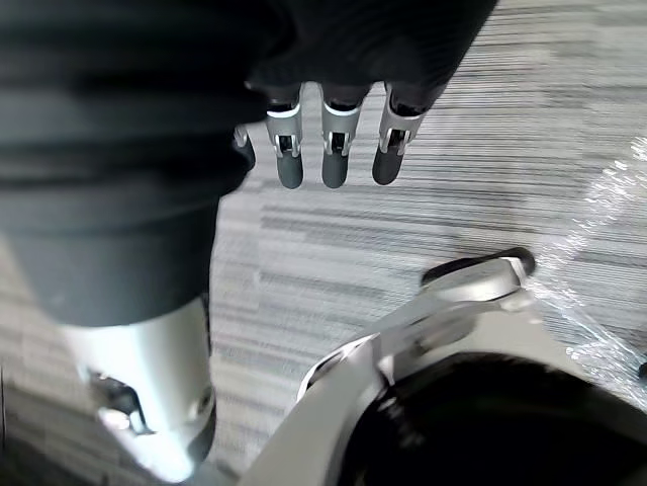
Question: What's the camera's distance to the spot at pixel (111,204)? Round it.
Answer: Roughly 5 cm.

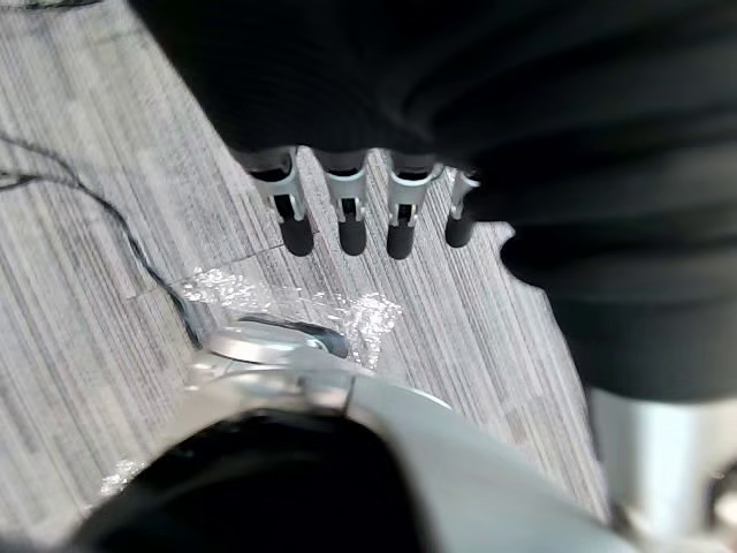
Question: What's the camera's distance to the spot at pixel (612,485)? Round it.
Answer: Roughly 8 cm.

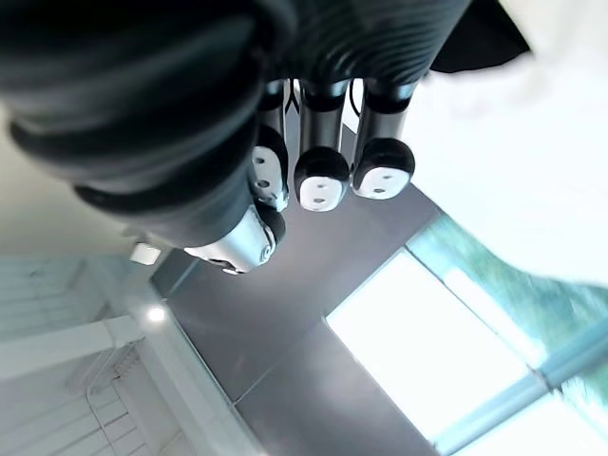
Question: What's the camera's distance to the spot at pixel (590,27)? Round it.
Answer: Roughly 28 cm.

